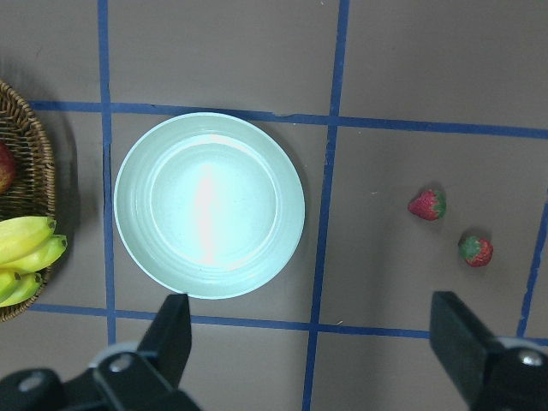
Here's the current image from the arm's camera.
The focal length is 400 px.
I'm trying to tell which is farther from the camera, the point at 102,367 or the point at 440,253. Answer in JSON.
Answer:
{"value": "point at 440,253"}
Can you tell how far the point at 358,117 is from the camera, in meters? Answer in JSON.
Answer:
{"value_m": 0.416}
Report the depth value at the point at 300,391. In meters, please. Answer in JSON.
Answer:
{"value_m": 0.488}
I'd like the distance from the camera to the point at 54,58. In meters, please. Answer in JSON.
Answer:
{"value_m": 0.412}
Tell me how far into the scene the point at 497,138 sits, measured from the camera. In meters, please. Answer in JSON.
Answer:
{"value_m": 0.417}
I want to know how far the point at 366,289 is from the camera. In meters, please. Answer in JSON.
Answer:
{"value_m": 0.457}
